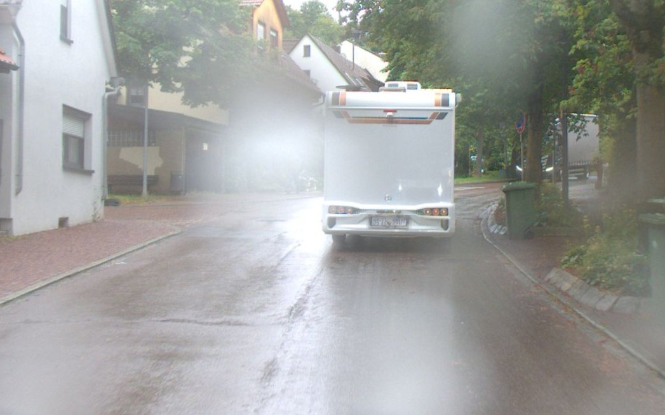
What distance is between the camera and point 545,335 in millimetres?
9046

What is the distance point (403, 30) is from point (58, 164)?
7.46 meters

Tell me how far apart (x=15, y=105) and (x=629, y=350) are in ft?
40.7

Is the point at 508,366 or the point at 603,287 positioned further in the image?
the point at 603,287

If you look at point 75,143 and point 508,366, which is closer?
point 508,366

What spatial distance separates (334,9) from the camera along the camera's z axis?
20.4 meters

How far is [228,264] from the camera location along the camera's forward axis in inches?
583

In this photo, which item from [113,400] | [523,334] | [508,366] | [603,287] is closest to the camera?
[113,400]

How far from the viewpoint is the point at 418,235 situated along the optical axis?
16.9 metres

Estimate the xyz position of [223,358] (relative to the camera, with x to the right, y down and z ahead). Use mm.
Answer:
(-832, 1104, 8018)

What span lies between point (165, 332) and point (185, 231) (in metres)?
12.2

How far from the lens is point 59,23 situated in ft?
65.0

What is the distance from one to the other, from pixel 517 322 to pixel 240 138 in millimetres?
33976

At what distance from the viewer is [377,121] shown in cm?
1682

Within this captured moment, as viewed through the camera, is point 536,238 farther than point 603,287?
Yes

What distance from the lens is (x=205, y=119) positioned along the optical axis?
132 ft

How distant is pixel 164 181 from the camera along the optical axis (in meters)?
38.7

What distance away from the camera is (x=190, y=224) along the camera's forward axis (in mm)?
23170

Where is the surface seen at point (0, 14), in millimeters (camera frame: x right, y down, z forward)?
(-5547, -3096, 17464)

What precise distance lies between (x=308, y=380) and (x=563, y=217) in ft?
47.1

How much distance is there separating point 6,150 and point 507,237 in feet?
30.9

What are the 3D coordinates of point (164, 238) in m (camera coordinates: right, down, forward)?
(-3.11, 0.53, 19.30)

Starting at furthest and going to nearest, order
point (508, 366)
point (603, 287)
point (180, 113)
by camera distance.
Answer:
point (180, 113), point (603, 287), point (508, 366)
